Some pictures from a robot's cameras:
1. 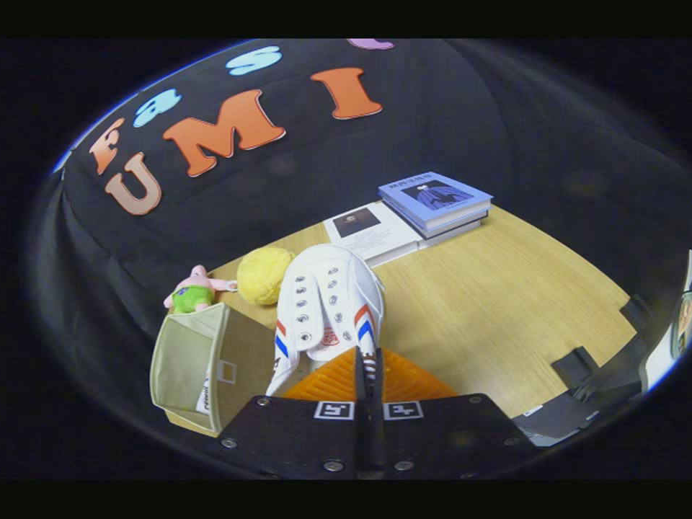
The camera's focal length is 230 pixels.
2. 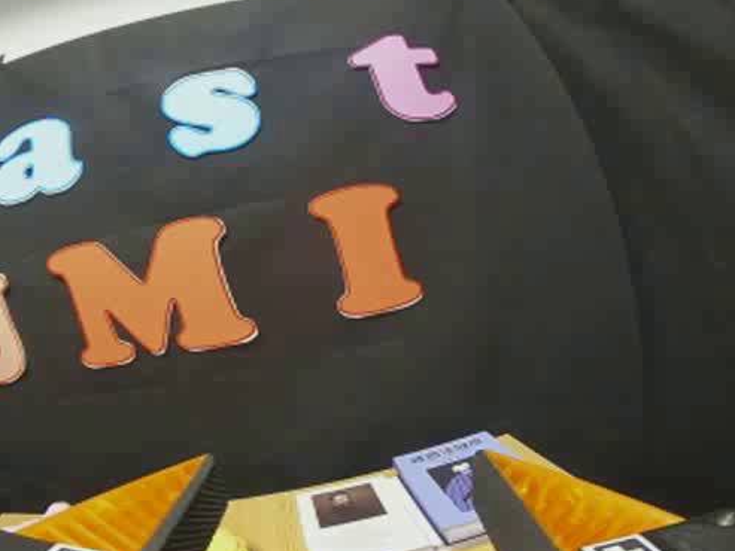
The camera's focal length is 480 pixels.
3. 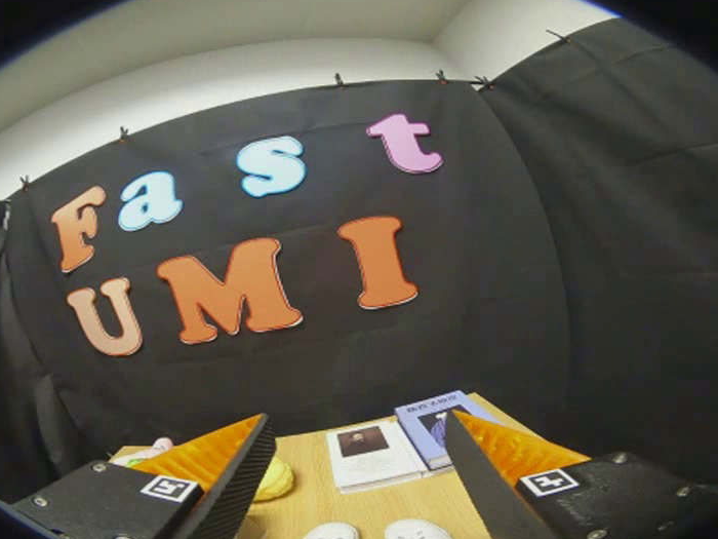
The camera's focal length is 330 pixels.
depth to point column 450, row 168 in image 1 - 68 cm
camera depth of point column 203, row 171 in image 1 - 54 cm
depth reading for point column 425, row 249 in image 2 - 89 cm
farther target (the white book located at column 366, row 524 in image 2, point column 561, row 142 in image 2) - point column 561, row 142 in image 2
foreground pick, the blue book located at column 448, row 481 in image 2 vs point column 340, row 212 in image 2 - the blue book located at column 448, row 481 in image 2
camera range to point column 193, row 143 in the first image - 47 cm
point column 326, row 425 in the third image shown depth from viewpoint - 82 cm
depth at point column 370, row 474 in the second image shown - 81 cm
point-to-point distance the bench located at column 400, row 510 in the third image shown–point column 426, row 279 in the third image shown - 60 cm
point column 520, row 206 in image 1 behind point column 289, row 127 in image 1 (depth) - 27 cm
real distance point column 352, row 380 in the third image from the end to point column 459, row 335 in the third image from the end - 22 cm
